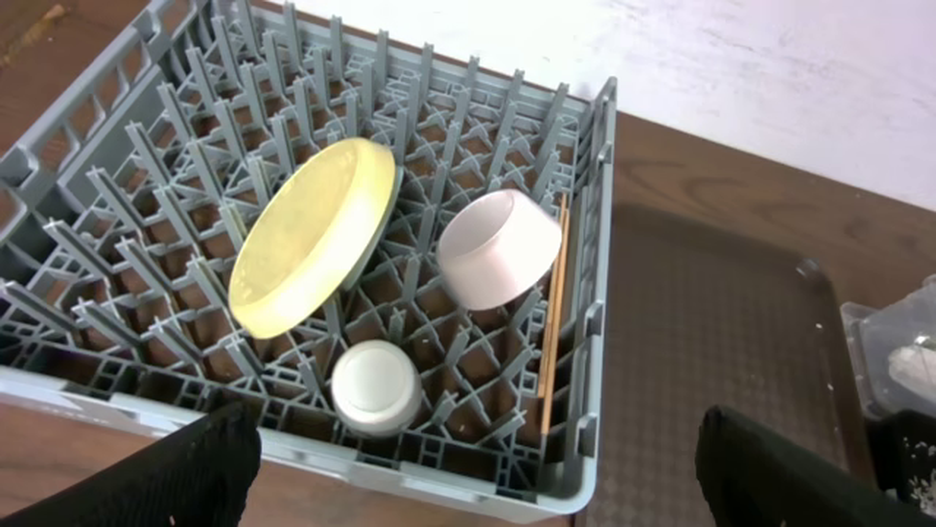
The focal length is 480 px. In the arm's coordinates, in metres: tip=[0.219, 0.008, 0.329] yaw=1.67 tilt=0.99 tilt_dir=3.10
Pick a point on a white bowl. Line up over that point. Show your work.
White bowl: pixel (502, 236)
Spot straight below the gripper: (384, 508)
Error right in the image ≈ 0.069 m
Error up in the image ≈ 0.192 m
Image right, in the arm's axes = (cos(yaw), sin(yaw)) = (cos(1.67), sin(1.67)) = (-0.099, 0.995)
Image up, in the arm's axes = (-sin(yaw), cos(yaw)) = (-0.995, -0.099)
Move = error right · image right + error up · image up = 0.069 · (-0.099, 0.995) + 0.192 · (-0.995, -0.099) = (-0.198, 0.050) m
Goal = tip + move = (0.219, 0.008) + (-0.198, 0.050) = (0.021, 0.058) m
Length of the move = √((-0.198)² + 0.050²) = 0.204 m
Lined up before moving (within 0.02 m)? 0.204 ≥ 0.02, so no
